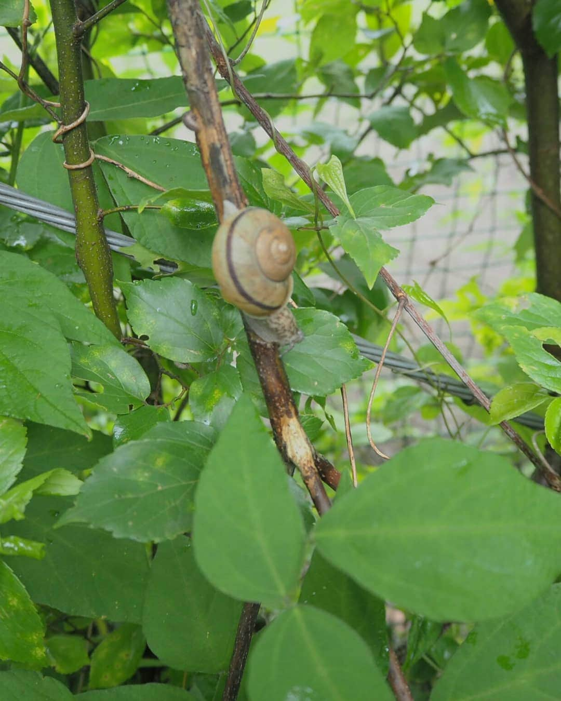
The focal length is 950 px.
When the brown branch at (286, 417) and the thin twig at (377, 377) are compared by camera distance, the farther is the thin twig.
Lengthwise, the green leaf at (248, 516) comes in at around five centimetres.
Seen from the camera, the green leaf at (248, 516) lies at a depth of twenty-three centimetres.
